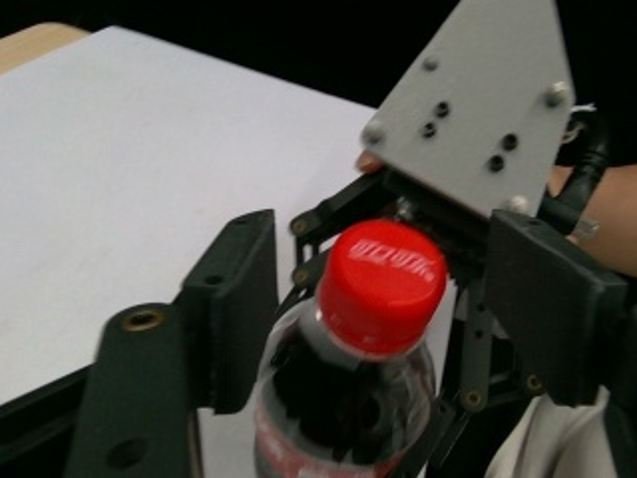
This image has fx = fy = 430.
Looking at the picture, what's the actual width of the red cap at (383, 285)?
around 0.03m
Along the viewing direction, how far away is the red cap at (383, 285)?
around 0.10m
